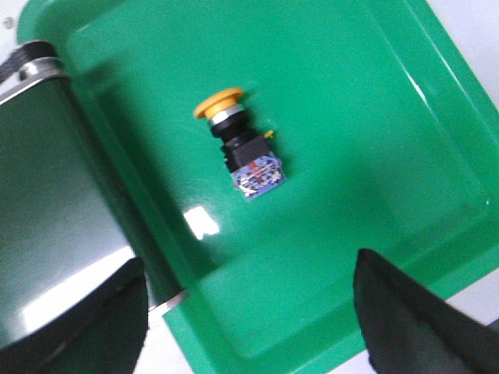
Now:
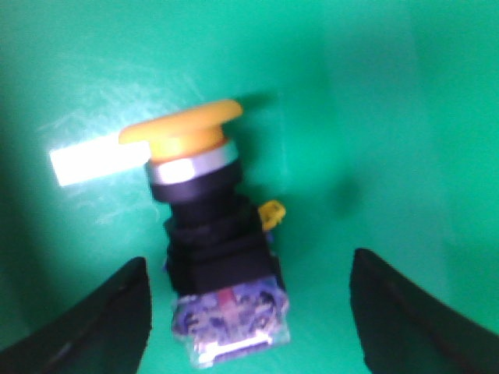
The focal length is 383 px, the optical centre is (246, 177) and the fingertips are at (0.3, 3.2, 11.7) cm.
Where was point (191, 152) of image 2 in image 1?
[224, 108]
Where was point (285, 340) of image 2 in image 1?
[284, 180]
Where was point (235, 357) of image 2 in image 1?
[263, 192]
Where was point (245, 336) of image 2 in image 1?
[266, 182]
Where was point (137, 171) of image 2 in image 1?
[205, 128]
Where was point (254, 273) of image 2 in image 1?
[262, 150]
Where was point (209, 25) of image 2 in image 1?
[220, 67]
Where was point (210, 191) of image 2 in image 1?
[234, 122]
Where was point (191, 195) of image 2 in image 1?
[227, 125]
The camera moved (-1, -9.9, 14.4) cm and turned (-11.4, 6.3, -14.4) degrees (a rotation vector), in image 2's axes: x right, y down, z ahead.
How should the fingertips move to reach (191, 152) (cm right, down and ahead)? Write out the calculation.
In image 1: (224, 108)
Lens distortion: small
With the camera's turn undone = (224, 108) rotated by (11.4, -6.3, 14.4) degrees = (208, 16)
Disparity in y = 16 − 152 = -136 px
Pixels from centre = 16 − 177 = -161 px
Depth = (focal length × move down − pixels from centre × move ahead) ÷ disparity = (383 × (-9.9) − (-161) × 14.4) ÷ (-136) = (-3791.7 − (-2318.4)) ÷ (-136) = -1473.3 ÷ (-136) = 10.8 cm
Right of the camera = (x − centre x) × depth ÷ focal length = (191 − 246) × 10.8 ÷ 383 = -1.6 cm
Down from the camera = (y − centre y) × depth ÷ focal length = (152 − 177) × 10.8 ÷ 383 = -0.7 cm
Offset = (right, down, depth) − fingertips = (-1.6, -0.7, 10.8) − (0.3, 3.2, 11.7) = (-1.9, -3.9, -0.9) cm
Between the fingers? no
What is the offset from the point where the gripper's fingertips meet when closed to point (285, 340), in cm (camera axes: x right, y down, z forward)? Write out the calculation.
In image 1: (284, 180)
Lens distortion: small
With the camera's turn undone = (284, 180) rotated by (11.4, -6.3, 14.4) degrees = (250, 108)
Disparity in y = 108 − 340 = -232 px
Pixels from centre = 108 − 177 = -69 px
Depth = (focal length × move down − pixels from centre × move ahead) ÷ disparity = (383 × (-9.9) − (-69) × 14.4) ÷ (-232) = (-3791.7 − (-993.6)) ÷ (-232) = -2798.1 ÷ (-232) = 12.1 cm
Right of the camera = (x − centre x) × depth ÷ focal length = (285 − 246) × 12.1 ÷ 383 = 1.2 cm
Down from the camera = (y − centre y) × depth ÷ focal length = (340 − 177) × 12.1 ÷ 383 = 5.1 cm
Offset = (right, down, depth) − fingertips = (1.2, 5.1, 12.1) − (0.3, 3.2, 11.7) = (0.9, 1.9, 0.4) cm
Between the fingers? no
